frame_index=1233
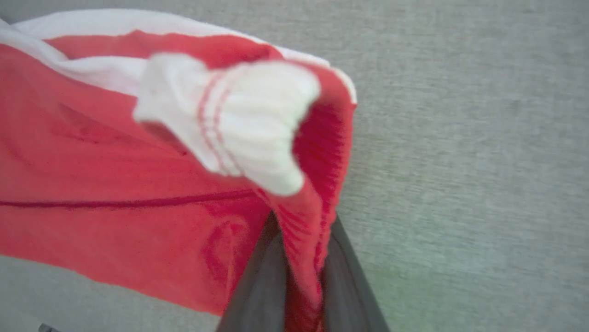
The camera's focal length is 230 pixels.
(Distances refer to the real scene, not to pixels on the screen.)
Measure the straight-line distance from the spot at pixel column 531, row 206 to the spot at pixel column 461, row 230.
roughly 2.8 centimeters

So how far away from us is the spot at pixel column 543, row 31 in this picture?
roughly 8.7 centimeters

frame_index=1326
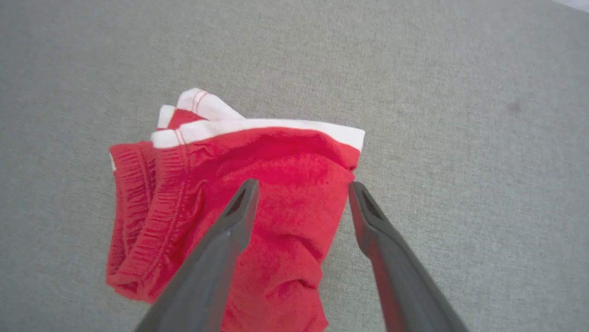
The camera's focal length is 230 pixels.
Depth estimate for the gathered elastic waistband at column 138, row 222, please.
roughly 14.3 centimeters

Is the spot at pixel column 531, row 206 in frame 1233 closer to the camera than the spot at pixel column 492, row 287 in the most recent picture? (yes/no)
yes

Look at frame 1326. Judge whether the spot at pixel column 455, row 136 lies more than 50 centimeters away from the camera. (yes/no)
no

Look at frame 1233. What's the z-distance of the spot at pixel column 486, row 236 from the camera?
roughly 8.8 centimeters

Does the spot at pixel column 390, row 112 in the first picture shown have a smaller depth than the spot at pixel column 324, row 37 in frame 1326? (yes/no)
yes

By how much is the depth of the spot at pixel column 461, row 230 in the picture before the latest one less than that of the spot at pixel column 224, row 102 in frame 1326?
10.6 centimeters

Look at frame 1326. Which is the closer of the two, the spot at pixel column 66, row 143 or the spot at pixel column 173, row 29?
the spot at pixel column 66, row 143

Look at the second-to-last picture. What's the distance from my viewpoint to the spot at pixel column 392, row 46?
roughly 9.8 centimeters

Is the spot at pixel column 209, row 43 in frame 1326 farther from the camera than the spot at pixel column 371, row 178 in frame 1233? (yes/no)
yes

